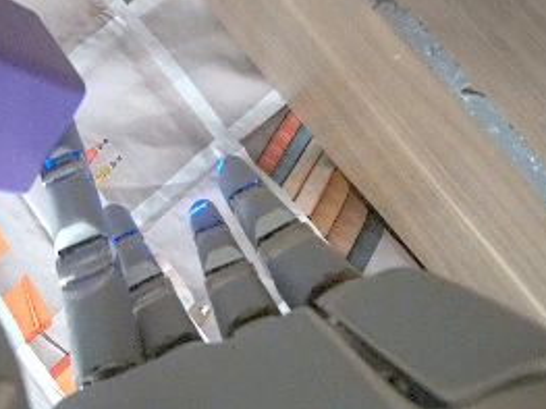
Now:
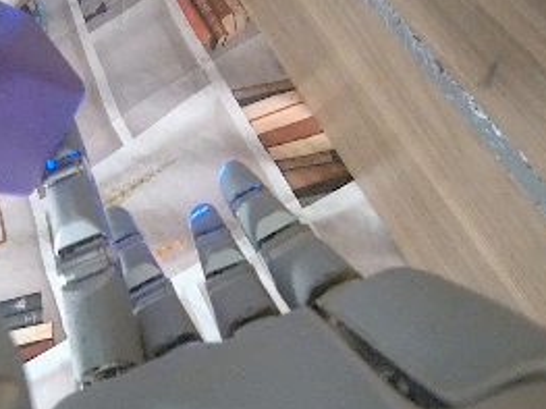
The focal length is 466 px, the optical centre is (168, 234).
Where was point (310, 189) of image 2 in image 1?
out of view
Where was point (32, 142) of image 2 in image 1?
moved
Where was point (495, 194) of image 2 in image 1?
out of view
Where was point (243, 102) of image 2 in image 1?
out of view
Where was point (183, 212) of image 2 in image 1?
hidden
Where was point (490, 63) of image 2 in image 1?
out of view
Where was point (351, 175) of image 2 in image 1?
out of view
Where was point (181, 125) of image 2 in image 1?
out of view
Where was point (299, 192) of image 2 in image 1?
out of view
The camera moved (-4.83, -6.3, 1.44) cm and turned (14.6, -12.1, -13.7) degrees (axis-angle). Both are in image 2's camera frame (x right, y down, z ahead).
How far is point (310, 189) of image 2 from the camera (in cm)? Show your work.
In image 1: out of view, so can't triangulate
Depth ~ 54.9 cm
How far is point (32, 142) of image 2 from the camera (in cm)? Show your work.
In image 1: it moved, so can't triangulate
Depth ~ 13.4 cm
